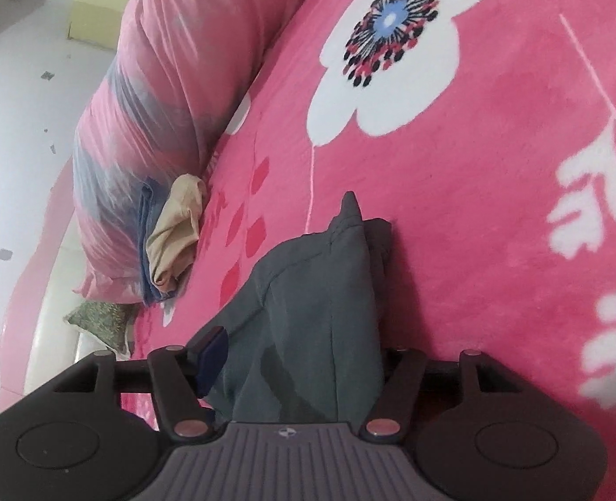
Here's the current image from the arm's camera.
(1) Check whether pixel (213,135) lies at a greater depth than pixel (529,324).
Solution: Yes.
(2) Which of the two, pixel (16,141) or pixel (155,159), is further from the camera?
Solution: pixel (16,141)
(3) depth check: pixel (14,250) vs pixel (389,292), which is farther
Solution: pixel (14,250)
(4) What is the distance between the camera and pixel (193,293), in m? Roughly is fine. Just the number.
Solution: 0.48
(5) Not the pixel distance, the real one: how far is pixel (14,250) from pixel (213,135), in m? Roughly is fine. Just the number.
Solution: 1.14
